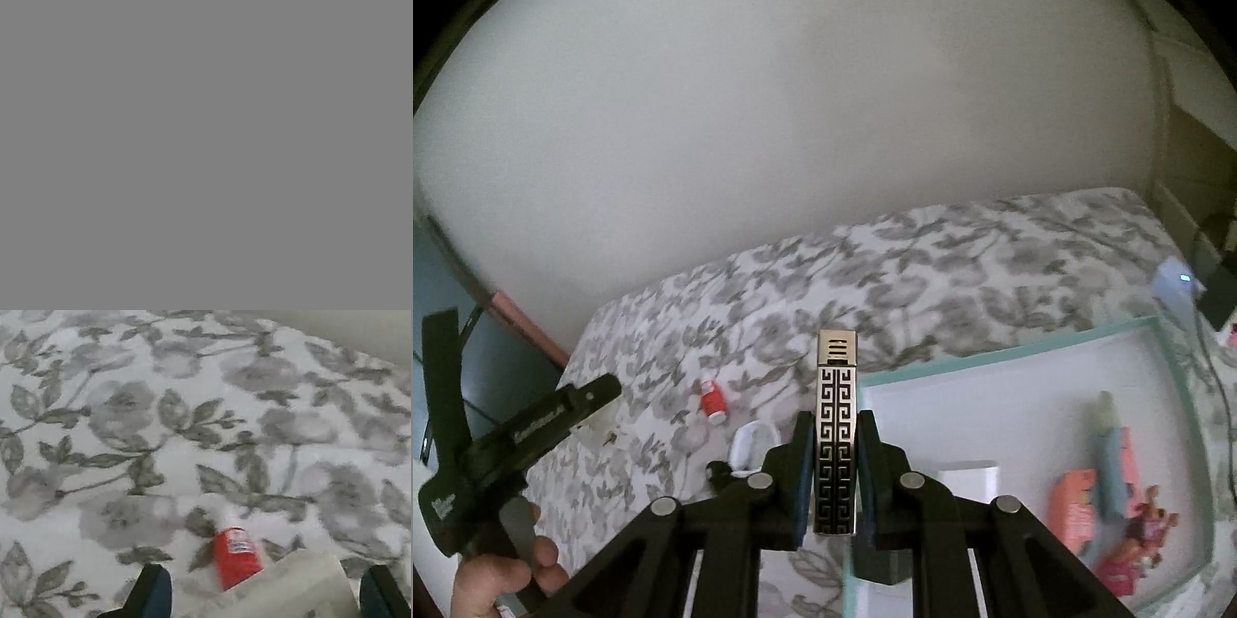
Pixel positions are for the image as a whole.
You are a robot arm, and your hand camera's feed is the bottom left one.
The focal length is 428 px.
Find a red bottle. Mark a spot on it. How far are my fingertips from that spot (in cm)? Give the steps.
Where the fingertips would meet: at (261, 577), depth ≈ 13.1 cm
Red bottle: at (235, 547), depth ≈ 27.8 cm
Forward = object depth − fingertip depth = 27.8 − 13.1 = 14.7 cm
Right of the fingertips ≈ -1.7 cm
Down from the fingertips ≈ 1.9 cm
Total distance = √(forward² + right² + down²) = √(14.7² + (-1.7)² + 1.9²) = 14.9 cm
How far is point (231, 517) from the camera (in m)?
0.299
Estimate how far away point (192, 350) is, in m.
0.427
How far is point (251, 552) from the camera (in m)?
0.281
